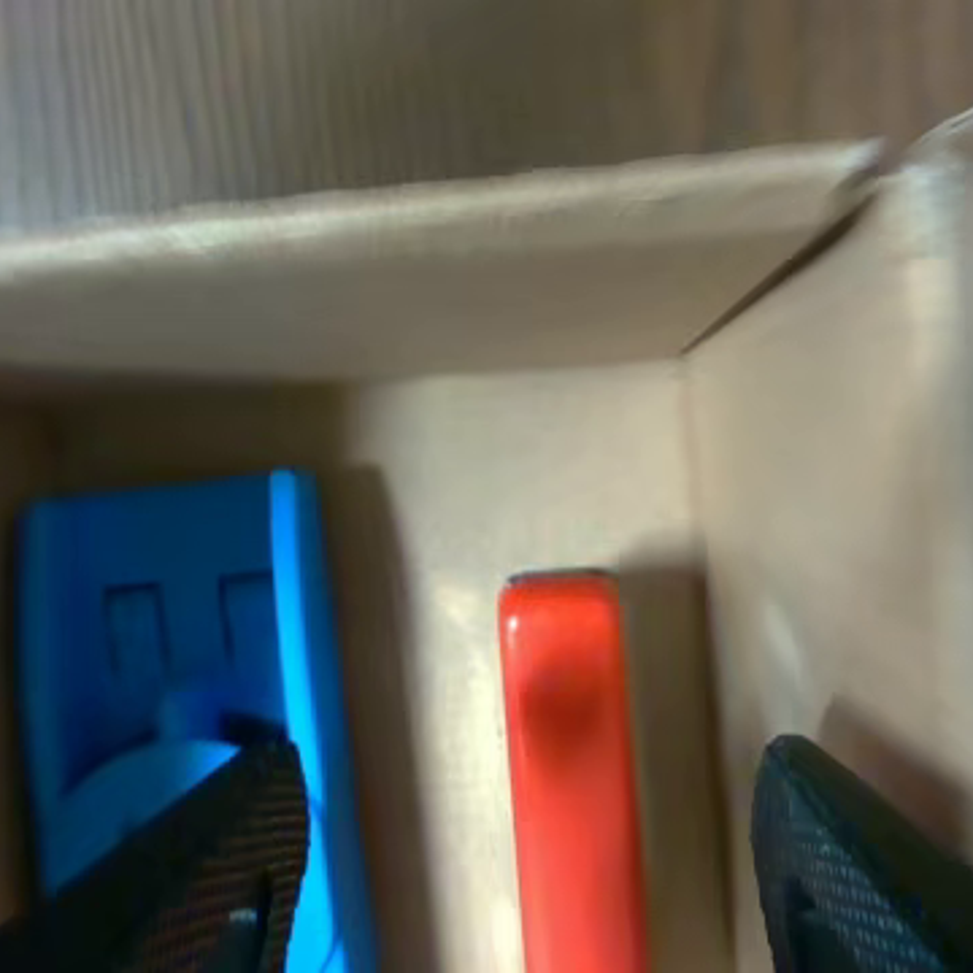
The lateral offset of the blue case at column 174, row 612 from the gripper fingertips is 0.065 meters left.
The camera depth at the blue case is 0.162 meters.
